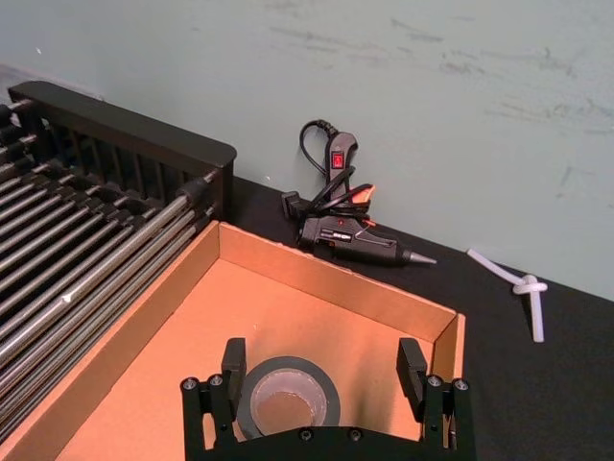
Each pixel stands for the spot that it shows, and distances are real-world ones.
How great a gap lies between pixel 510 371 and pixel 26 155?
1.500 feet

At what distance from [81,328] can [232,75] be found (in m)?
0.26

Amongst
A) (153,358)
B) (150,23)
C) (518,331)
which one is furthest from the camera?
(150,23)

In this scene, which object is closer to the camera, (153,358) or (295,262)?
(153,358)

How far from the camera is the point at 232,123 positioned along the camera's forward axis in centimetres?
38.5

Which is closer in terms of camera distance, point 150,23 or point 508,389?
point 508,389

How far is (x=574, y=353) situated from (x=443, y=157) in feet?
0.63

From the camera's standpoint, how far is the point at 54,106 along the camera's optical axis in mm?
312

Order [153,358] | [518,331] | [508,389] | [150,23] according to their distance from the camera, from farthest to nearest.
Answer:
[150,23]
[518,331]
[508,389]
[153,358]

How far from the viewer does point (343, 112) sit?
13.15 inches

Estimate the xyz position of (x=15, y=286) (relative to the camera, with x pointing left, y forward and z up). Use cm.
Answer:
(21.5, 27.3, -3.7)

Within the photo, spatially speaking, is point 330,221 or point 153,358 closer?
point 153,358

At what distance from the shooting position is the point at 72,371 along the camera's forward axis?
198 millimetres

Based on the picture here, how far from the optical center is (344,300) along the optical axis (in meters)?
0.30

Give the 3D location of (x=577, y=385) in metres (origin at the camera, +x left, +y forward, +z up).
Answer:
(-0.201, 0.280, -0.112)

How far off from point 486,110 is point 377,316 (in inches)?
7.10

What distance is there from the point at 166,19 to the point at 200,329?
11.11 inches

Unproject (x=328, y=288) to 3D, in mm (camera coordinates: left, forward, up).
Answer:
(-15, 297, -41)

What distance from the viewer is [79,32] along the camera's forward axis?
1.280 feet

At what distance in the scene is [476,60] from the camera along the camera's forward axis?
27.3 cm

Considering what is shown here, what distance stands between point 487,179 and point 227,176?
0.22 m

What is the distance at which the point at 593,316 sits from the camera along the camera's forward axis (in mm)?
335

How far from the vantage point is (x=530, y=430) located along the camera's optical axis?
24.9cm
